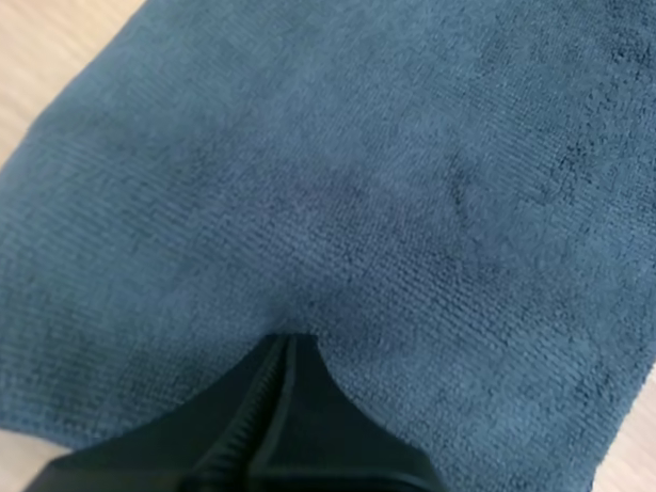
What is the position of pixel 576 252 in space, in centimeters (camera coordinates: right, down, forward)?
(8.2, 0.2, 13.5)

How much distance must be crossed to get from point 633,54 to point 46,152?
201mm

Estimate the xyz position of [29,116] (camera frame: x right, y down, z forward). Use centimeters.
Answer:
(-9.3, -4.0, 12.9)

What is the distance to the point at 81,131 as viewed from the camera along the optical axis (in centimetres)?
12.1

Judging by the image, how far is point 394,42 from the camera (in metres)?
0.143

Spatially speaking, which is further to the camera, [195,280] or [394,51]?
[394,51]

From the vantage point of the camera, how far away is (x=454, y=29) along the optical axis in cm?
14.7

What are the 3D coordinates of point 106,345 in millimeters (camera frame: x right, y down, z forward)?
(-59, 26, 110)

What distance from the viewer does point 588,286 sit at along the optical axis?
13.2 centimetres

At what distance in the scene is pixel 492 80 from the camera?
144 millimetres

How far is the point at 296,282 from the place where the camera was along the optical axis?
0.396 feet

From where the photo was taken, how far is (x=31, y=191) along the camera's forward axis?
4.55 inches

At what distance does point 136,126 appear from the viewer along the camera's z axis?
12.3 cm

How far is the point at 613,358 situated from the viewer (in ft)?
0.419

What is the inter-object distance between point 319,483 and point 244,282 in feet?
0.258

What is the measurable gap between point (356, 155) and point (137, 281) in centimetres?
7.4

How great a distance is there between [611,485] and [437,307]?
8.9 centimetres

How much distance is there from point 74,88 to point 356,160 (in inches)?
3.54

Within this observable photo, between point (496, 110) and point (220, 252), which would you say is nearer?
point (220, 252)

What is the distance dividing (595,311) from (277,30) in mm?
139

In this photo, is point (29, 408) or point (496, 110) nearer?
point (29, 408)
